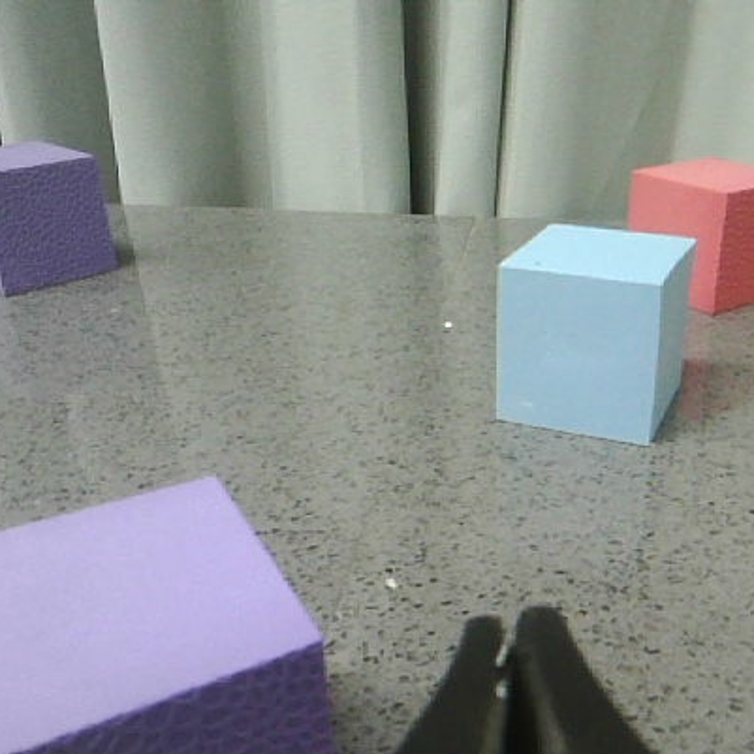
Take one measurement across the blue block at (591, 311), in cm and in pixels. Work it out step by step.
Real size ≈ 8.0 cm
Endpoints: (579, 431), (600, 229)
Size in the image = sqrt((600 - 579)^2 + (431 - 229)^2) = 203 px
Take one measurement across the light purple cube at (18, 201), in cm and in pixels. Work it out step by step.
Real size ≈ 7.7 cm
Endpoints: (8, 145), (36, 289)
Size in the image = sqrt((36 - 8)^2 + (289 - 145)^2) = 147 px
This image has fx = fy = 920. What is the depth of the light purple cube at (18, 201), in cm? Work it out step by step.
Depth = focal length * real size / size in the image = 920 * 7.7 / 147 = 48.2 cm
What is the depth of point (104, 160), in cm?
65.9
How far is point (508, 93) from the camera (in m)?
0.59
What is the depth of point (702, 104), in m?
0.61
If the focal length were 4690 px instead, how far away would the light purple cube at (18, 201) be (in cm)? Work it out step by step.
Depth = focal length * real size / size in the image = 4690 * 7.7 / 147 = 245.7 cm
